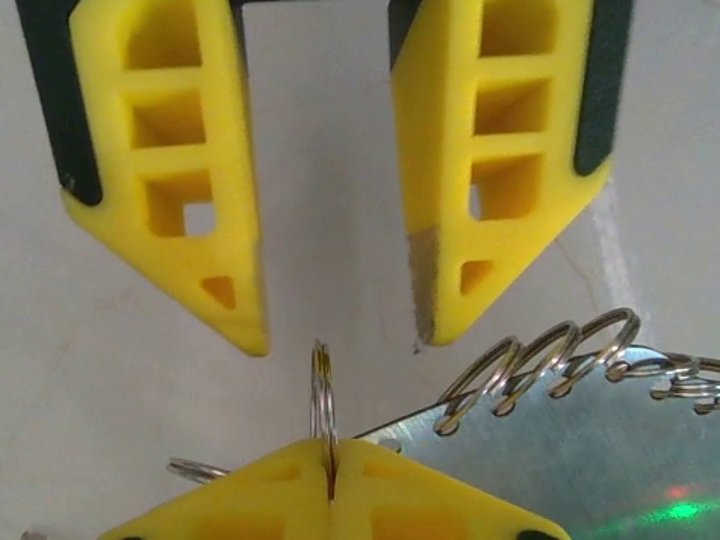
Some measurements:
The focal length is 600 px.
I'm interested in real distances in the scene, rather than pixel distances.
How long would a straight line from the point at column 152, row 487 to the point at column 409, row 206 be? Spell it out. Thirteen centimetres
If I drew a straight line from the point at column 263, row 18 to the point at column 496, row 64, how long would it be? Spell it out. Eighteen centimetres
Roughly how far is the point at column 289, row 498 from the point at column 466, row 536 in the actual scene? Spell it out. Two centimetres
